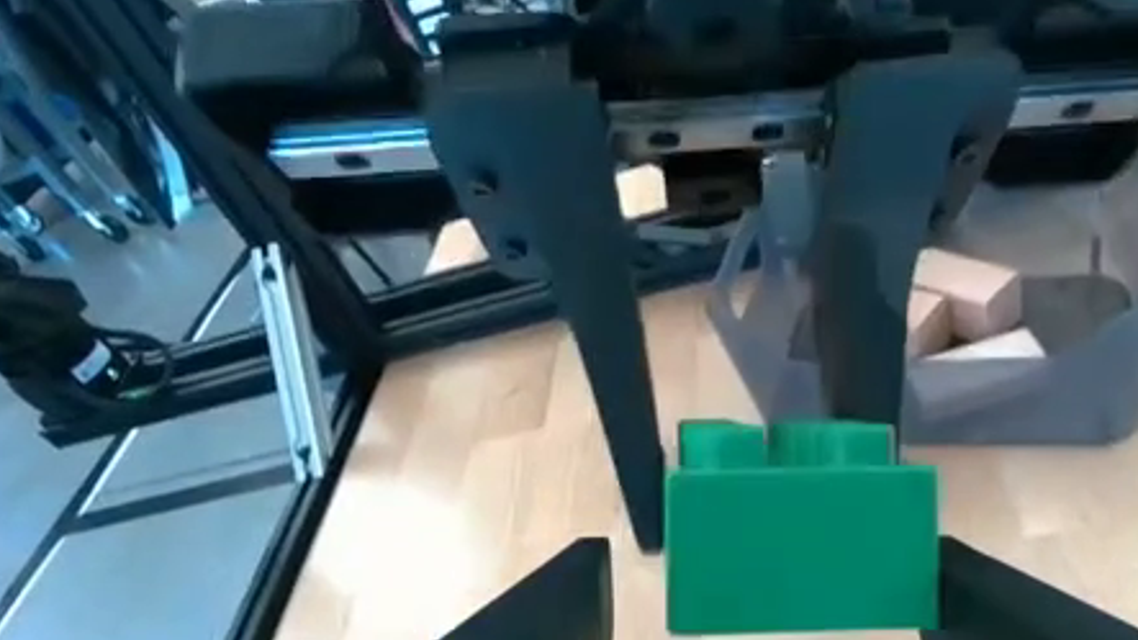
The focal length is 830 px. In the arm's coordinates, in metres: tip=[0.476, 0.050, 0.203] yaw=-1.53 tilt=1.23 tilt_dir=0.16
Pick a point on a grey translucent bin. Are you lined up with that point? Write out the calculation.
Grey translucent bin: at (1087, 358)
Going straight down, the gripper lands at: (776, 571)
Offset right in the picture ≈ 0.103 m
Offset up in the picture ≈ 0.195 m
Picture right, in the arm's axes = (cos(yaw), sin(yaw)) = (cos(-1.53), sin(-1.53)) = (0.041, -0.999)
Picture up, in the arm's axes = (-sin(yaw), cos(yaw)) = (0.999, 0.041)
Move = offset right · picture right + offset up · picture up = 0.103 · (0.041, -0.999) + 0.195 · (0.999, 0.041) = (0.199, -0.095) m
New position = tip + move = (0.476, 0.050) + (0.199, -0.095) = (0.675, -0.045) m
Distance to move = √(0.199² + (-0.095)²) = 0.221 m
Lined up (within 0.02 m)? 0.221 ≥ 0.02, so no
